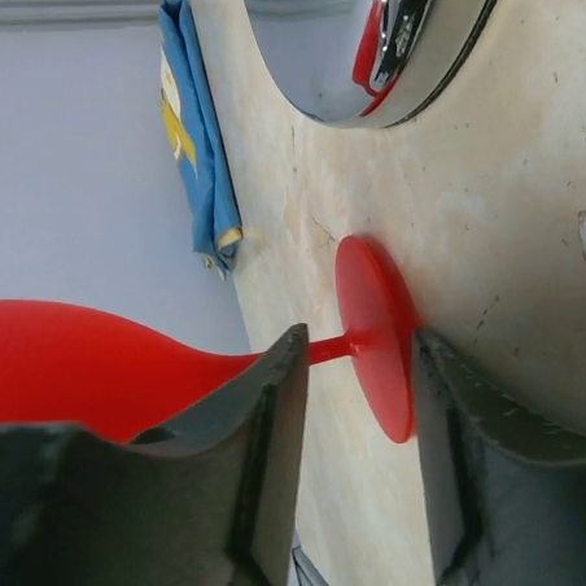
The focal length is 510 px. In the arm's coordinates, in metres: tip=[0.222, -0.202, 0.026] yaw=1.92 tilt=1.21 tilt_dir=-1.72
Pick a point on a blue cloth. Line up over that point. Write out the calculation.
Blue cloth: pixel (189, 116)
Going straight down, the gripper lands at: (362, 340)
Error right in the picture ≈ -0.423 m
Error up in the picture ≈ 0.026 m
Picture right, in the arm's axes = (cos(yaw), sin(yaw)) = (cos(1.92), sin(1.92)) = (-0.342, 0.940)
Picture up, in the arm's axes = (-sin(yaw), cos(yaw)) = (-0.940, -0.342)
Move = error right × picture right + error up × picture up = -0.423 × (-0.342, 0.940) + 0.026 × (-0.940, -0.342) = (0.120, -0.407) m
New position = tip + move = (0.222, -0.202) + (0.120, -0.407) = (0.342, -0.609) m
Distance to move = √(0.120² + (-0.407)²) = 0.424 m
Lined up already (within 0.02 m)? 0.424 ≥ 0.02, so no
